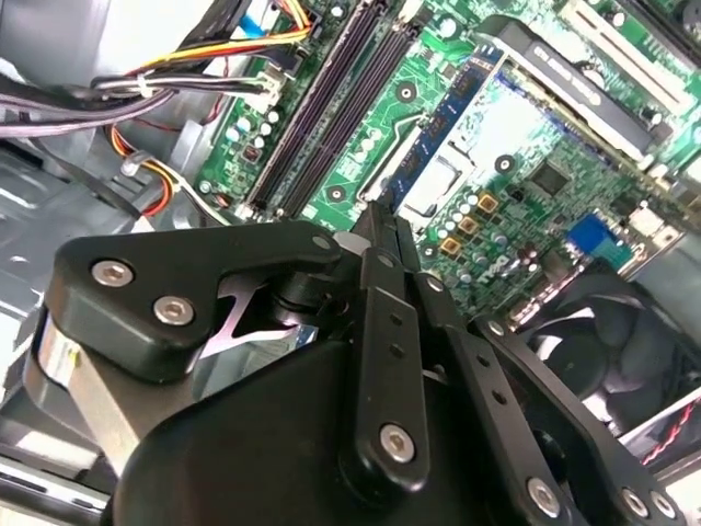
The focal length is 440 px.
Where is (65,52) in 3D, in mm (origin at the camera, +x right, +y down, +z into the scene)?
(-173, -126, 261)

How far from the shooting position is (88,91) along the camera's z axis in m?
0.194

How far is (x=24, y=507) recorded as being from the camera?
202 millimetres

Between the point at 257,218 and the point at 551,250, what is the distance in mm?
197

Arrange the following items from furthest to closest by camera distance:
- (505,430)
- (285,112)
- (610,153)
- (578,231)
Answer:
1. (578,231)
2. (285,112)
3. (610,153)
4. (505,430)

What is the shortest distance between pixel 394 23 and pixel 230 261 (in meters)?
0.184

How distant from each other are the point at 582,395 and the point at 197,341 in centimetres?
19.9

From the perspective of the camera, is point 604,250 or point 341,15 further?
point 604,250

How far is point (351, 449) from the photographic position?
0.205 feet

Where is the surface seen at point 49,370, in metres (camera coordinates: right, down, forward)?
(-0.055, 0.020, 0.079)

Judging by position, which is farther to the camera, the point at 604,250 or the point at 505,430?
the point at 604,250

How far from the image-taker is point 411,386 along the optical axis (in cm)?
7.8

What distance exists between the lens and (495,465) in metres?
0.070

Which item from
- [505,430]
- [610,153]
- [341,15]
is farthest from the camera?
[341,15]

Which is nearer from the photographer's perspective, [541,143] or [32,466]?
[32,466]

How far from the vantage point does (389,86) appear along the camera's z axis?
0.246m

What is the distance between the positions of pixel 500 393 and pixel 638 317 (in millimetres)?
157

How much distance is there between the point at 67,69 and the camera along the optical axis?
26.6cm

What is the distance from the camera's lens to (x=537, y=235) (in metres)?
0.290

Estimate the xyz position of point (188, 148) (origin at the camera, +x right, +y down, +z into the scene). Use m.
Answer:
(-0.102, -0.071, 0.275)

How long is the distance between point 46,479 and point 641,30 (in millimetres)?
367

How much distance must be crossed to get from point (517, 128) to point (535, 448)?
0.719ft

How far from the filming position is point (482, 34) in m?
0.186
